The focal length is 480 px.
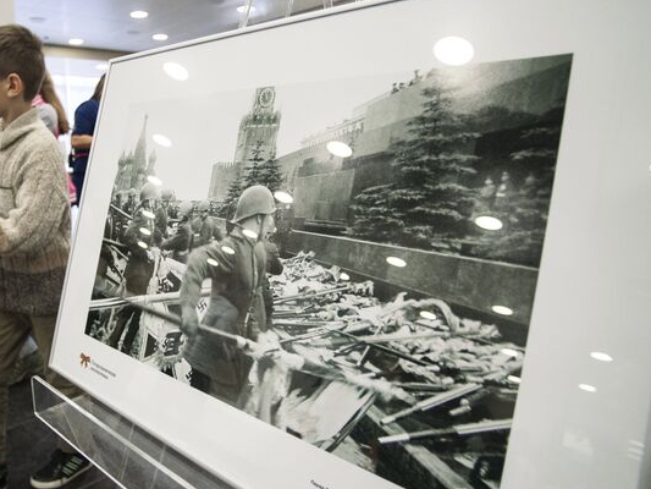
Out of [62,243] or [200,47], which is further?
[62,243]

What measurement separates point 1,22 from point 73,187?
46.8 inches

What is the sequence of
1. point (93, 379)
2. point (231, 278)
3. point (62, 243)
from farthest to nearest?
1. point (62, 243)
2. point (93, 379)
3. point (231, 278)

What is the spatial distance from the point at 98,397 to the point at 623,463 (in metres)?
0.78

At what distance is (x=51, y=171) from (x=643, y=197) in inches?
50.1

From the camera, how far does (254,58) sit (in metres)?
0.72

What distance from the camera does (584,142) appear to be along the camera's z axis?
46 cm

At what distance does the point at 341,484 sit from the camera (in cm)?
54

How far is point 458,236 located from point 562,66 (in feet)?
0.59

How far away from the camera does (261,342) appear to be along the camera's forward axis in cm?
63

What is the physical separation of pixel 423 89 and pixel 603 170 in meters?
0.20

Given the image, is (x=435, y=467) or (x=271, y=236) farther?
(x=271, y=236)

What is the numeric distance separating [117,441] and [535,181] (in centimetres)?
80

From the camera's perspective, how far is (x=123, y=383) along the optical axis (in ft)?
2.56

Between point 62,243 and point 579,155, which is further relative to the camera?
point 62,243

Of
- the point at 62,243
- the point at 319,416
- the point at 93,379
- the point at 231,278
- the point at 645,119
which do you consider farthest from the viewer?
the point at 62,243

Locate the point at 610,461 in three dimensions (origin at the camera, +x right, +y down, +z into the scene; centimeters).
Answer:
(24, 18, 41)

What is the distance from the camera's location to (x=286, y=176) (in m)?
0.64

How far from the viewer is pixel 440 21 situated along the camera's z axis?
1.80 ft

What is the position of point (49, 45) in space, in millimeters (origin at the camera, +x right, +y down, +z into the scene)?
(-5446, -3894, 9188)

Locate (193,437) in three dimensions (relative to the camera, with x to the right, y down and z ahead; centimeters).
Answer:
(-19, 28, 67)

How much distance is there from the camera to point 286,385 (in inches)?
23.6

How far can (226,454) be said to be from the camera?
2.06 ft
